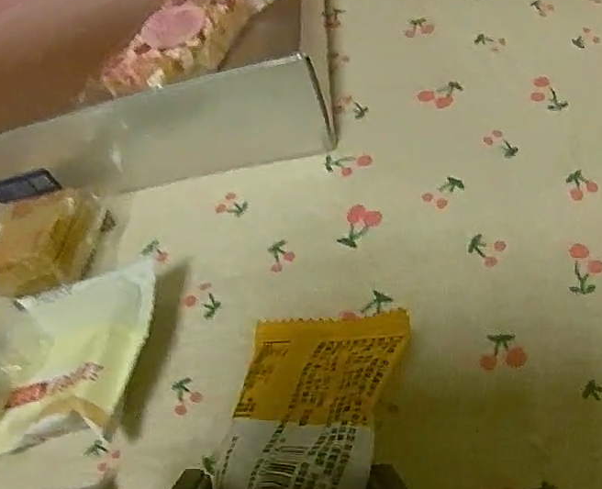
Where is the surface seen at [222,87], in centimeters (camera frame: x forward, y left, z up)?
(22.6, 2.6, 5.3)

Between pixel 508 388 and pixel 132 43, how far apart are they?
0.673ft

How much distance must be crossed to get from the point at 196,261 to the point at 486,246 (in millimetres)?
99

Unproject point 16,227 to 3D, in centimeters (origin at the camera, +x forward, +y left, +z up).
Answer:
(24.6, 10.8, 0.8)

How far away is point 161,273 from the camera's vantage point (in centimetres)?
23.7

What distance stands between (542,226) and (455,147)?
1.80 inches

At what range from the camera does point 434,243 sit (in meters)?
0.217

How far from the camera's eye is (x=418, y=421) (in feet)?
0.604

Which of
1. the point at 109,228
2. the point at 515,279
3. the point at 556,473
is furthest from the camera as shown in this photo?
the point at 109,228

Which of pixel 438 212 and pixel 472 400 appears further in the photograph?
pixel 438 212

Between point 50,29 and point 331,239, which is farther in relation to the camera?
point 50,29

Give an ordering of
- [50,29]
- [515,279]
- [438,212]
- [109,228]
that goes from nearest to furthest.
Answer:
[515,279]
[438,212]
[109,228]
[50,29]

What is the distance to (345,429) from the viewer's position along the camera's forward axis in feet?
0.443

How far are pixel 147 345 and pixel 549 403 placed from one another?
128 mm

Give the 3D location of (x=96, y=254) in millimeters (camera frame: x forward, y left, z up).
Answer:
(250, 77, -3)

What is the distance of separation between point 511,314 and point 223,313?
9.2cm

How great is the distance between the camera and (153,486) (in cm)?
19.1

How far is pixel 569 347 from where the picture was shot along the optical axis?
185mm

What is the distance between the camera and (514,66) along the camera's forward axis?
0.841ft

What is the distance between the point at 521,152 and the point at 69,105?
210 millimetres

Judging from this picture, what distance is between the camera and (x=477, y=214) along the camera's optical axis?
22.0cm

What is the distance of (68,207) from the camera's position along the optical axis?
0.242 m

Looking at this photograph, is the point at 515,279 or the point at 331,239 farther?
the point at 331,239
